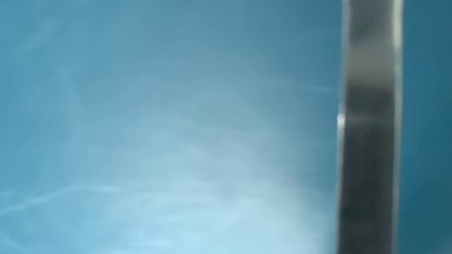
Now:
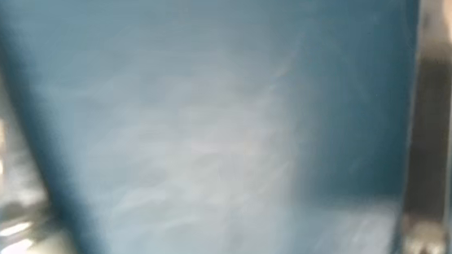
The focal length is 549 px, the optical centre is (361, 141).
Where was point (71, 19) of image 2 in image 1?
out of view
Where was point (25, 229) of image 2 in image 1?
out of view
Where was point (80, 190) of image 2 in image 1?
out of view
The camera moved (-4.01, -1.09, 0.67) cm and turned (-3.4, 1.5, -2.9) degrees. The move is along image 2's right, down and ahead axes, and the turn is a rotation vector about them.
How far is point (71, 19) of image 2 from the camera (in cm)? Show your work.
Match in image 1: out of view, so can't triangulate
Estimated depth ≈ 8.7 cm
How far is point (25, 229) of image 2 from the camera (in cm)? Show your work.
Match in image 1: out of view, so can't triangulate
Estimated depth ≈ 9.7 cm
